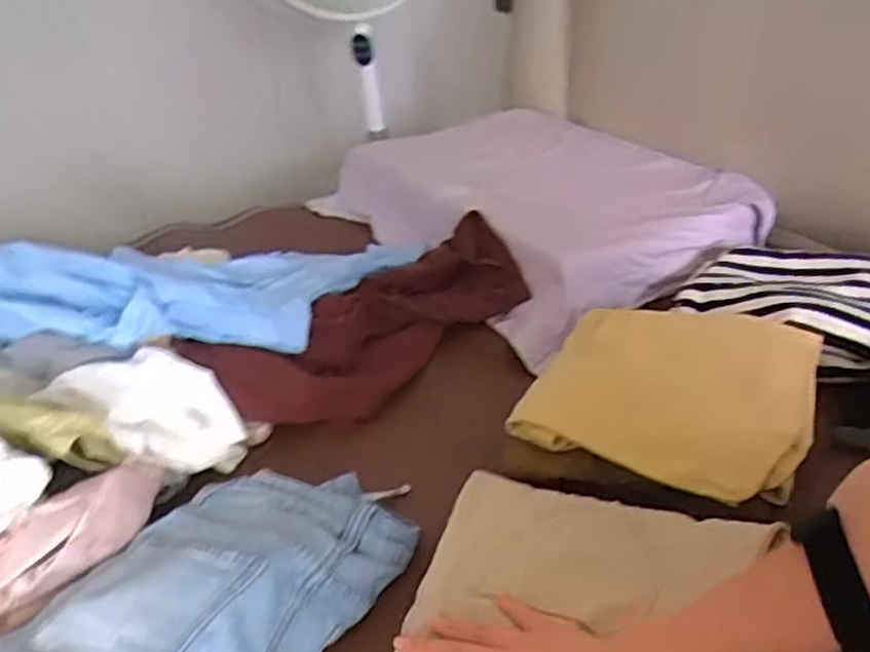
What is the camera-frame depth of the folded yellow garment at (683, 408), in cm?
70.5
